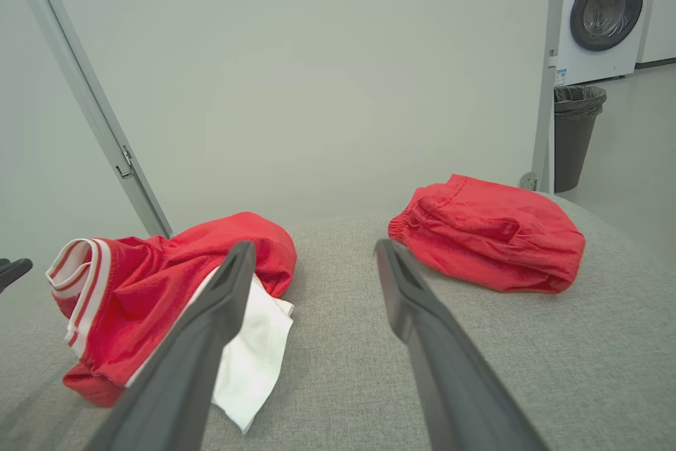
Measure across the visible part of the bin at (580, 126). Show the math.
Real size: about 30.1 cm
Edges: (580, 85), (580, 175)
Apparent size = 175 - 85 = 90 px
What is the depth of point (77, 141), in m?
0.721
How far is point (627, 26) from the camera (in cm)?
166.9
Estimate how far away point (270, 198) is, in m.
0.774
